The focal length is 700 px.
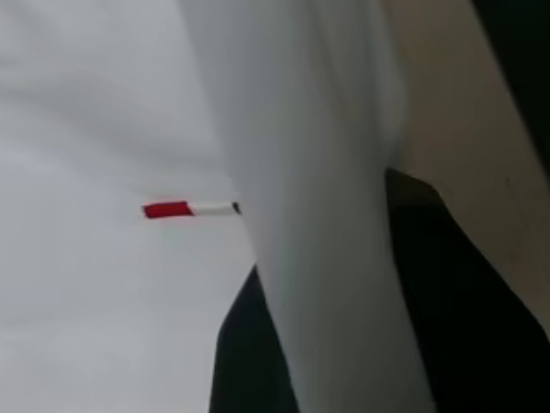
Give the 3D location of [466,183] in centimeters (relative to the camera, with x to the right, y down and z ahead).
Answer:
(3.7, -0.5, 13.5)

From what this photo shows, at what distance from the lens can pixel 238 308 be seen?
0.072 metres

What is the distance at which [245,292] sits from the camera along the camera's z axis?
7.4 cm

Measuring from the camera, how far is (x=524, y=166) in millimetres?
133

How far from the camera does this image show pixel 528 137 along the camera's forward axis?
132 mm

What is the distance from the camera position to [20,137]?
14.8 cm

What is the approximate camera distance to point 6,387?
0.155 metres

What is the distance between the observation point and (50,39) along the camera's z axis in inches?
5.57

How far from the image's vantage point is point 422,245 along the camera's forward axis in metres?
0.074

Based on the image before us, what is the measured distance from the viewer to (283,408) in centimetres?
6.4
